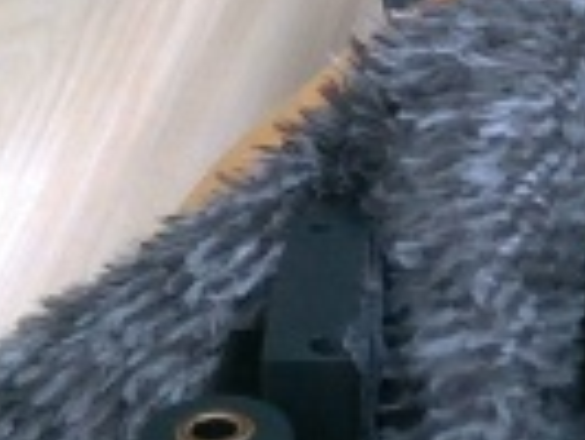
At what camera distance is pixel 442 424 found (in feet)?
0.267

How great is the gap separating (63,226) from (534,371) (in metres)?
0.185

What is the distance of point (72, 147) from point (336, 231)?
0.601 feet

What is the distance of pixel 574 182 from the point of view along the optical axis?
0.313 feet

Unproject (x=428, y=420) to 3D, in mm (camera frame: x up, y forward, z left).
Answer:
(-17, 82, -12)

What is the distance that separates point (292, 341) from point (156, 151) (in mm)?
197

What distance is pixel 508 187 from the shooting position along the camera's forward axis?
9.4 centimetres

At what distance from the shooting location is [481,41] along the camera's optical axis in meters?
0.113

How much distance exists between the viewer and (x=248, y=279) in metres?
0.099

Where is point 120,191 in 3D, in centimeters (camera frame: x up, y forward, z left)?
(0.8, 25.9, 4.5)

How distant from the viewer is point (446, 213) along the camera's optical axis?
0.093 meters

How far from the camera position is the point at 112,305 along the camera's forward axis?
3.98 inches

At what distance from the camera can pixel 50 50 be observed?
28.8cm

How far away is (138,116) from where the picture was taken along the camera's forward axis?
0.275m

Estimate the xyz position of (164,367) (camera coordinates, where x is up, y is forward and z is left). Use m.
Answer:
(-0.015, 0.096, 0.012)

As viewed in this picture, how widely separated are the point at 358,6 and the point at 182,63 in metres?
0.063
